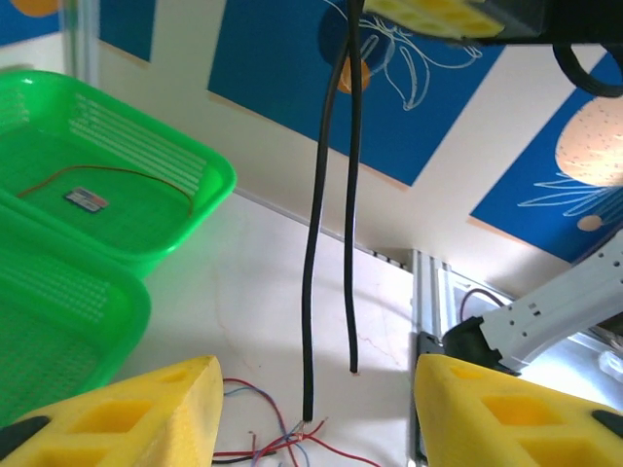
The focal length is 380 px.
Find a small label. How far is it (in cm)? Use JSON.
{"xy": [81, 197], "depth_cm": 56.5}
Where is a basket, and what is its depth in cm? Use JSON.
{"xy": [157, 182], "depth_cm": 63.9}
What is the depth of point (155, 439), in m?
0.059
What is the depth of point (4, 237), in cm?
40.8
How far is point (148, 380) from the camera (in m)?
0.078
